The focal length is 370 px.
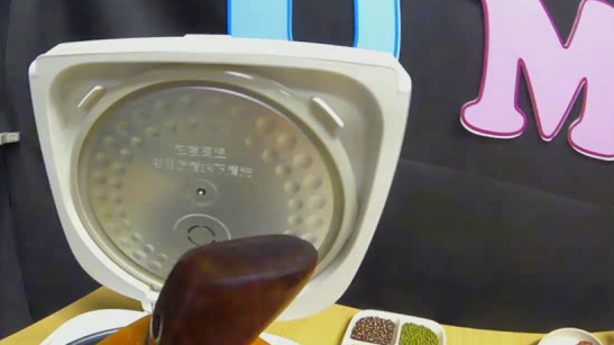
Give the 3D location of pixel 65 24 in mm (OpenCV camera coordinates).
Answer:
(-489, -369, 587)

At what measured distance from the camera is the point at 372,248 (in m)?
0.624

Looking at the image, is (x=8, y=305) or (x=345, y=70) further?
(x=8, y=305)

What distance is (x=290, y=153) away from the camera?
8.52 inches

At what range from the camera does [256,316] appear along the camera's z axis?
74 mm

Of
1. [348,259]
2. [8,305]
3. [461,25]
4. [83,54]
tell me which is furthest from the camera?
[8,305]

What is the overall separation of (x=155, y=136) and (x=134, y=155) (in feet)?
0.077

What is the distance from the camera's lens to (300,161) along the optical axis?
0.219m

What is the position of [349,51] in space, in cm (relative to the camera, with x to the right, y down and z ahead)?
(2.8, -7.4, 19.2)

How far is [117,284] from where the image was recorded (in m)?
0.261

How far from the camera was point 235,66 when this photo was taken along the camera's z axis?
18.6 centimetres

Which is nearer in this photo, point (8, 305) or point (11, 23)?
point (11, 23)

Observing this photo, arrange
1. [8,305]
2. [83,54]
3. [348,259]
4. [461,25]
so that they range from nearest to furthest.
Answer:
1. [83,54]
2. [348,259]
3. [461,25]
4. [8,305]

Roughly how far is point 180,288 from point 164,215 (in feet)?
0.611

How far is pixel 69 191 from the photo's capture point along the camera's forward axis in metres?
0.222

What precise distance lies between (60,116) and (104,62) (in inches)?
2.28

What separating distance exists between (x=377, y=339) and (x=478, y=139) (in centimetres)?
36.7

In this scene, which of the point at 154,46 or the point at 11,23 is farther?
the point at 11,23

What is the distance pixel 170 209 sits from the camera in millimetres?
237

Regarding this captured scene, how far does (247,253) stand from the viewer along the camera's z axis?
75 millimetres

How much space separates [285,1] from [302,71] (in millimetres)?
425

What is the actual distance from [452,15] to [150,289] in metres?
0.580

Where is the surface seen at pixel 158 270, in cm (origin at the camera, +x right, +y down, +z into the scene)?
(-11.3, 9.1, 26.4)
